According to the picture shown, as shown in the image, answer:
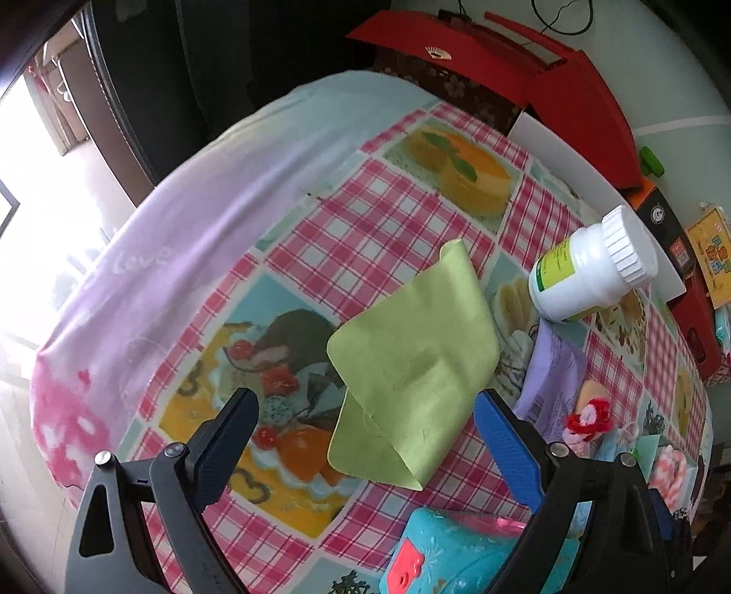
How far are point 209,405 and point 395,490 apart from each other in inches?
4.57

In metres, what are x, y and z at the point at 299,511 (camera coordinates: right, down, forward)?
(-0.036, 0.110, 0.125)

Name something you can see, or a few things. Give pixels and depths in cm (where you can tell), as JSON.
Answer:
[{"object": "teal plastic toy case", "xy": [457, 548]}, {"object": "purple packet", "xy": [548, 379], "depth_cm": 15.5}, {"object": "checked tablecloth", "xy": [347, 220], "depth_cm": 18.3}, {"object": "white lidded bottle", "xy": [590, 265], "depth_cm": 13.1}, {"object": "folded light-green cloth", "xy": [411, 366], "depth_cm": 15.5}, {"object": "red-and-pink fuzzy flower", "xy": [590, 418], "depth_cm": 13.3}]

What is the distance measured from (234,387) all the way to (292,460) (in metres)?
0.051

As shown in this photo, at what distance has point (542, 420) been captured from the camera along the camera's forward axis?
14.7cm

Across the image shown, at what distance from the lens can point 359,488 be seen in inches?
5.34

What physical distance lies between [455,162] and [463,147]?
3.3 cm

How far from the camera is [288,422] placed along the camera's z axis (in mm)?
139

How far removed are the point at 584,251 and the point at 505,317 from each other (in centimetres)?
7.6

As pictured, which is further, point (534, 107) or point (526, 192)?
point (534, 107)

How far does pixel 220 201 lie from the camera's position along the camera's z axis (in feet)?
0.566

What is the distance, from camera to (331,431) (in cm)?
14.2

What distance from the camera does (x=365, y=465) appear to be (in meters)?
0.139

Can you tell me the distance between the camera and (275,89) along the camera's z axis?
0.419m

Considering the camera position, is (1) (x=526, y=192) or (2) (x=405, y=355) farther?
(1) (x=526, y=192)

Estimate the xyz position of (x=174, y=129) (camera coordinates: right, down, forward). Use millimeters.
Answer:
(-324, -317, 318)

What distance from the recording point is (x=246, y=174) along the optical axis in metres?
0.183

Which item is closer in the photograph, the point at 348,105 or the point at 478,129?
the point at 348,105
